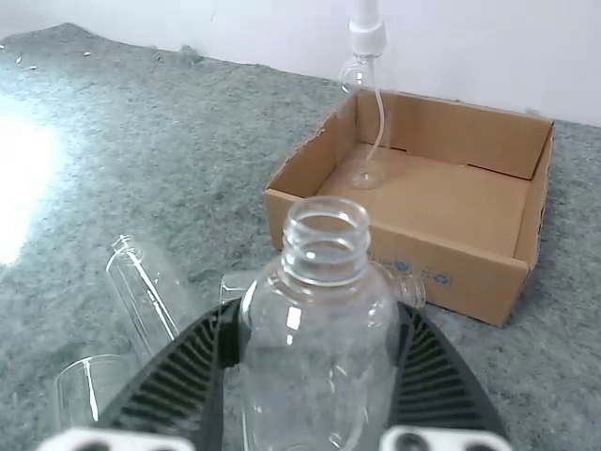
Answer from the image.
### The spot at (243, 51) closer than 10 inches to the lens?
Nope.

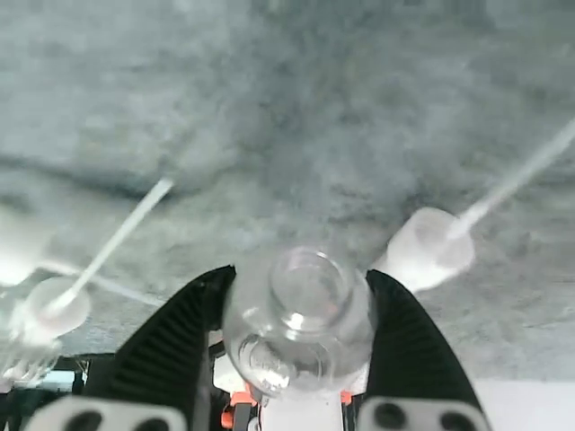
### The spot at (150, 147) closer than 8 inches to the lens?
Yep.

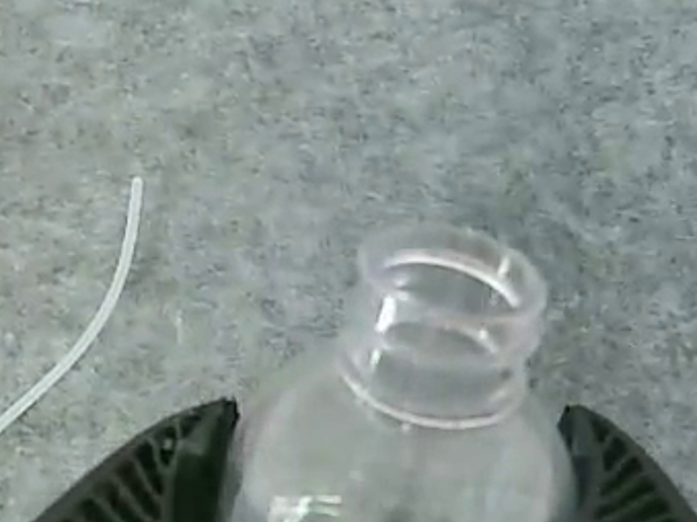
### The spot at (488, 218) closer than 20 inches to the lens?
Yep.

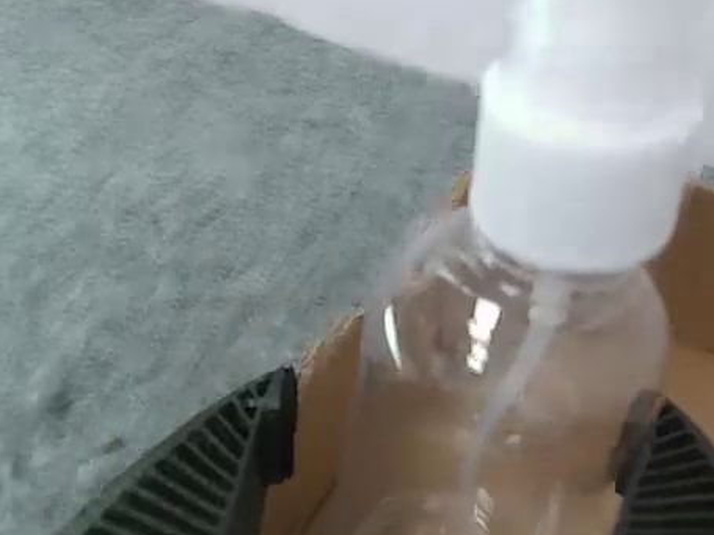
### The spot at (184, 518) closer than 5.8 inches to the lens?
Yep.

